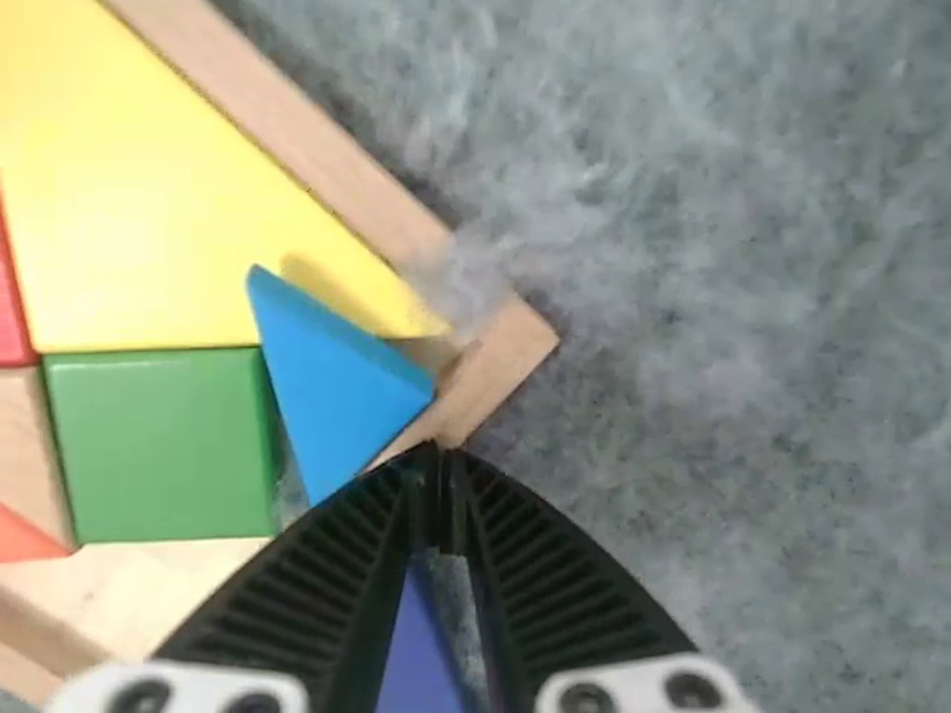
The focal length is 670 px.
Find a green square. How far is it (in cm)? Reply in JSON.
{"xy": [167, 437], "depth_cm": 11.5}
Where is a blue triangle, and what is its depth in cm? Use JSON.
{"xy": [348, 389], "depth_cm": 11.1}
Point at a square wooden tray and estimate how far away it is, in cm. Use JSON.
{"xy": [91, 608], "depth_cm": 13.3}
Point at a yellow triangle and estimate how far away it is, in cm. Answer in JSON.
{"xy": [143, 204], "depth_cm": 10.6}
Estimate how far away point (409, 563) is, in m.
0.125
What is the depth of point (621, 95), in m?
0.114
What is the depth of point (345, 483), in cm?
10.9
